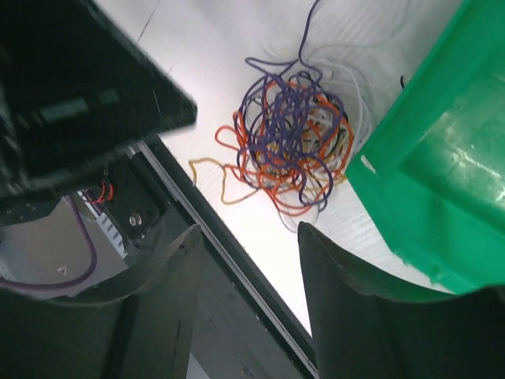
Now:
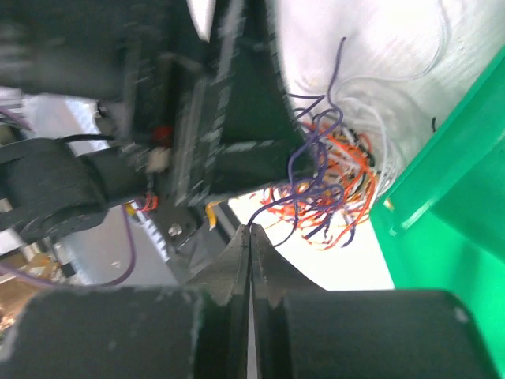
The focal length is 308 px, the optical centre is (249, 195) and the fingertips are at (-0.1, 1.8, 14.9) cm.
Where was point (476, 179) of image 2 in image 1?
[440, 134]
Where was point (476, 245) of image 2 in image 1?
[440, 197]
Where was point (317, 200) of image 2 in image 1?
[294, 164]
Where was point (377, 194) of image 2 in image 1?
[353, 151]
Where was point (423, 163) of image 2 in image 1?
[396, 117]
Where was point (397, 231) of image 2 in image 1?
[375, 184]
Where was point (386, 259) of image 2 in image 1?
[368, 210]
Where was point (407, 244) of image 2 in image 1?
[386, 195]
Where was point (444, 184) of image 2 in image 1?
[415, 137]
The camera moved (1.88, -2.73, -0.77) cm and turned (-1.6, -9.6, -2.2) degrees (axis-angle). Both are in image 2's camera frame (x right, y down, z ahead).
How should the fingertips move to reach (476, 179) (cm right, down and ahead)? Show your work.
Match in image 1: (440, 134)
Lens distortion: small
Corrected for the turn = (440, 134) rotated by (1.6, 9.6, 2.2) degrees = (525, 126)
Parallax in y = 126 - 179 = -53 px
Pixels from centre = 126 - 195 = -69 px
Depth = (focal length × move down - pixels from centre × move ahead) / parallax = (308 × (-2.73) - (-69) × (-0.77)) / (-53) = (-840.84 - 53.13) / (-53) = -893.97 / (-53) = 16.9 cm
Right of the camera ≈ 12.8 cm
Down from the camera ≈ -0.9 cm
Offset = (right, down, depth) - fingertips = (12.8, -0.9, 16.9) - (-0.1, 1.8, 14.9) = (12.9, -2.7, 2.0) cm
Between the fingers? no
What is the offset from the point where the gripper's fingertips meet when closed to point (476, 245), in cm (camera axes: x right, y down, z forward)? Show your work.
Match in image 1: (440, 197)
Lens distortion: small
Corrected for the turn = (440, 197) rotated by (1.6, 9.6, 2.2) degrees = (520, 197)
Parallax in y = 197 - 245 = -48 px
Pixels from centre = 197 - 195 = 2 px
Depth = (focal length × move down - pixels from centre × move ahead) / parallax = (308 × (-2.73) - 2 × (-0.77)) / (-48) = (-840.84 - (-1.54)) / (-48) = -839.3 / (-48) = 17.5 cm
Right of the camera ≈ 13.2 cm
Down from the camera ≈ 2.8 cm
Offset = (right, down, depth) - fingertips = (13.2, 2.8, 17.5) - (-0.1, 1.8, 14.9) = (13.3, 1.0, 2.6) cm
Between the fingers? no
